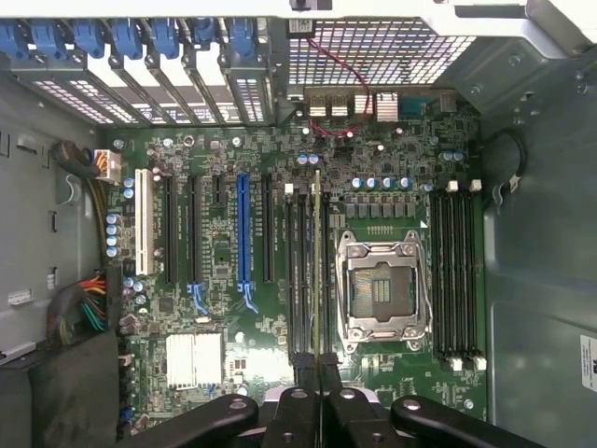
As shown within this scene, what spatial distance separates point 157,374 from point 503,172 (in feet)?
1.073

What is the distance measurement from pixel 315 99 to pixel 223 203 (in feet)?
0.374

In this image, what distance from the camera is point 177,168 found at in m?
0.311

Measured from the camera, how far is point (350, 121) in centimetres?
31.3

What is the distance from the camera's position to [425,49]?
22.7 cm

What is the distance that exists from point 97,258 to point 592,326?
1.147ft

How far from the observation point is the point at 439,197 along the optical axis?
312mm

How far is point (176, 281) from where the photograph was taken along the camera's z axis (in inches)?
12.08

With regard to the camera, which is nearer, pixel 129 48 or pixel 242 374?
pixel 129 48

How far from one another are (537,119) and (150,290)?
0.319 meters

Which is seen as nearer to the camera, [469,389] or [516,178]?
[516,178]

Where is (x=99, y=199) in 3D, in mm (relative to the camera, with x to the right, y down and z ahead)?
(-163, -24, 300)

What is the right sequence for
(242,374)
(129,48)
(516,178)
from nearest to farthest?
1. (129,48)
2. (516,178)
3. (242,374)

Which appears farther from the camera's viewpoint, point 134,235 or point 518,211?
point 134,235

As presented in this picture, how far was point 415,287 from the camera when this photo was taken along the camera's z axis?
0.310 metres

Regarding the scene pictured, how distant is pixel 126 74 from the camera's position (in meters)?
0.214

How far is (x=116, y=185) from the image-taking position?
0.306 metres

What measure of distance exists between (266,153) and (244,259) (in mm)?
92

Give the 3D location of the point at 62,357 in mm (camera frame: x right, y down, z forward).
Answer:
(-141, 78, 218)

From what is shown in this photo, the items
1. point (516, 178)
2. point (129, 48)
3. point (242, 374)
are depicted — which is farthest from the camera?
point (242, 374)

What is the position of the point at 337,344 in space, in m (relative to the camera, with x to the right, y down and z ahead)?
(0.033, 0.099, 0.310)

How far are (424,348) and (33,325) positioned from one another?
0.291 meters

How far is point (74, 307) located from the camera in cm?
25.0
